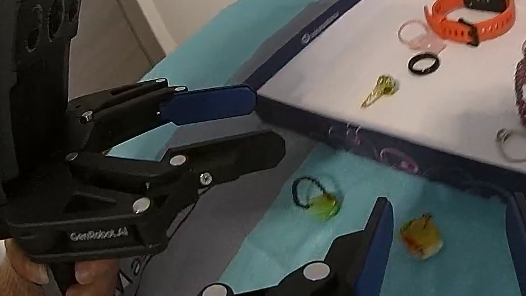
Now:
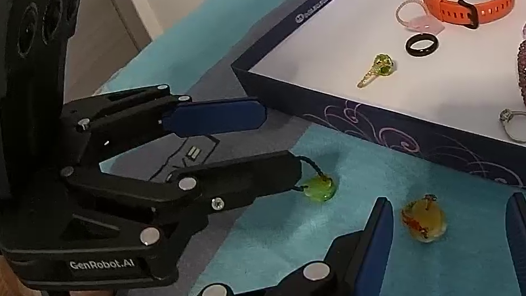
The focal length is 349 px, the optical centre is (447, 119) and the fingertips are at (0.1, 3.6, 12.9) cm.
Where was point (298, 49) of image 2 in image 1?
[303, 70]
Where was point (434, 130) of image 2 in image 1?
[432, 151]
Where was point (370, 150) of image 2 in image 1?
[371, 168]
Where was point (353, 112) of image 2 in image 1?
[355, 133]
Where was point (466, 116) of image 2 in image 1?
[464, 136]
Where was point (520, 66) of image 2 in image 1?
[517, 85]
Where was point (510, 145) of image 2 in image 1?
[505, 166]
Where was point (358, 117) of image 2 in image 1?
[360, 139]
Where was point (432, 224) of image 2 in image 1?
[428, 241]
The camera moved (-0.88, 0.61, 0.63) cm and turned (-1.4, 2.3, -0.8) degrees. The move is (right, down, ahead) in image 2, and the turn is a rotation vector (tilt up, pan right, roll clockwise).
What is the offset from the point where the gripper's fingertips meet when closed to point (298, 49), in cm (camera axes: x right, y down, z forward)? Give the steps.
In image 1: (303, 70)
Lens distortion: too large to triangulate
Depth: about 24.8 cm
Right of the camera: about -11.6 cm
Down from the camera: about -5.4 cm
From the fingertips = (right, down, depth) - fingertips = (-11.6, -5.4, 24.8) - (0.1, 3.6, 12.9) = (-11.7, -9.0, 11.9) cm
Would closing now pinch that exact spot? no
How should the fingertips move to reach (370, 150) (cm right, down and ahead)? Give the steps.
In image 1: (371, 168)
Lens distortion: small
Corrected for the turn = (371, 168) rotated by (1.4, -2.3, 0.8) degrees = (356, 159)
Shift in x = 356 - 370 = -14 px
Pixels from centre = 356 - 447 = -91 px
Depth = (focal length * move right - pixels from centre * move ahead) / shift = (349 * (-0.88) - (-91) * 0.63) / (-14) = (-307.12 - (-57.33)) / (-14) = -249.79 / (-14) = 17.8 cm
Right of the camera: about -4.1 cm
Down from the camera: about 1.6 cm
From the fingertips = (right, down, depth) - fingertips = (-4.1, 1.6, 17.8) - (0.1, 3.6, 12.9) = (-4.2, -2.0, 4.9) cm
Would closing now pinch that exact spot? no
